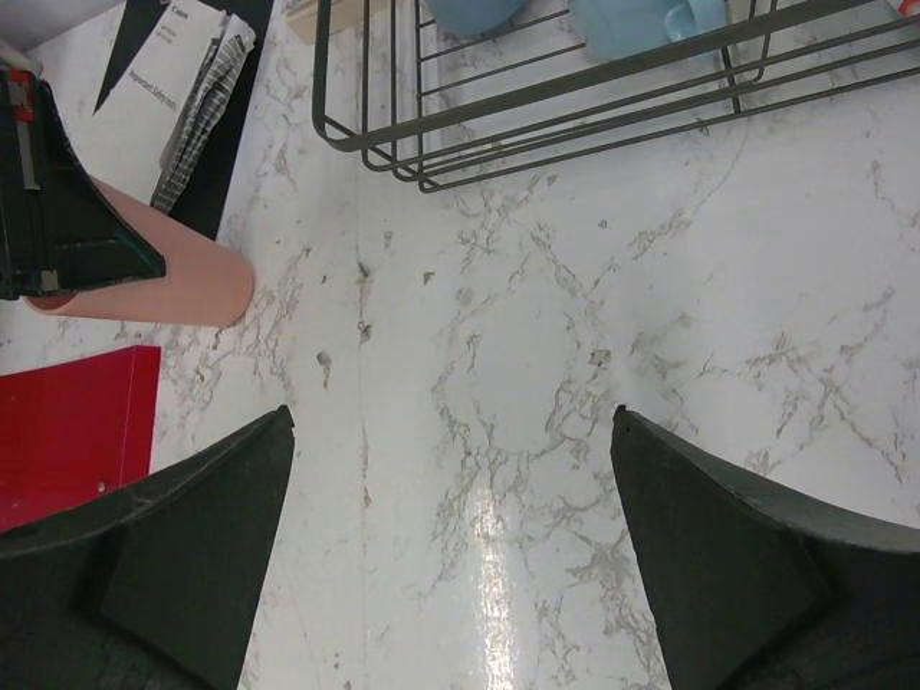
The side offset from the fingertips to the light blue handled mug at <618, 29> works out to 10 centimeters to the right.
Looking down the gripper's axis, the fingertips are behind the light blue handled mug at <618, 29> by 26 centimeters.
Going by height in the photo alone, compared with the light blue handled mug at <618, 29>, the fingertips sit lower.
